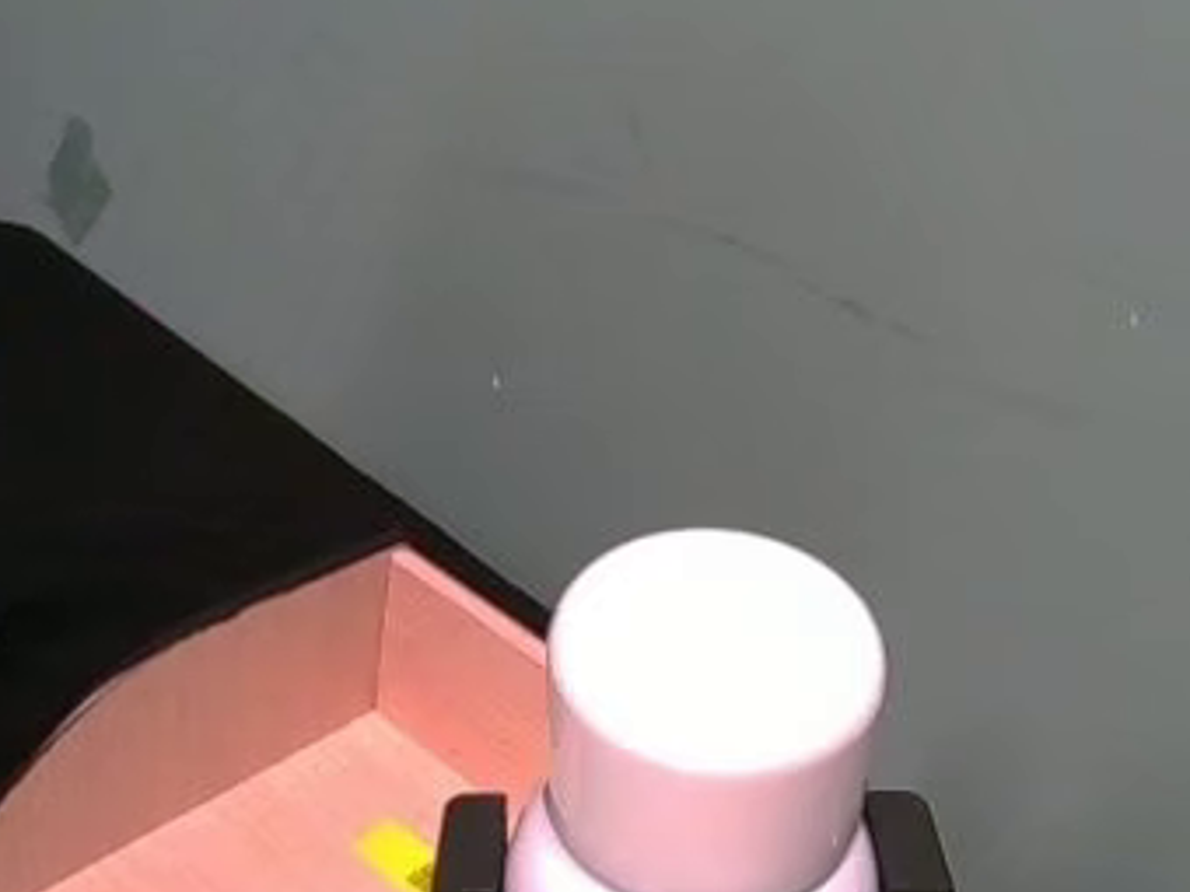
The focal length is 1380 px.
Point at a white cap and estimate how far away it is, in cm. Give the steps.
Pixel: (719, 666)
Edge pixels: (554, 722), (873, 722)
Size in the image = 873 − 554 = 319 px
Actual size ≈ 3.0 cm
Depth = focal length × actual size / size in the image = 1380 × 3.0 / 319 = 13.0 cm
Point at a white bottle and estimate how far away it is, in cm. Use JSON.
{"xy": [687, 869], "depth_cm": 12.8}
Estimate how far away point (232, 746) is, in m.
0.340
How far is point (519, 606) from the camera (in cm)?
59.3
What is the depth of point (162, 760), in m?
0.322
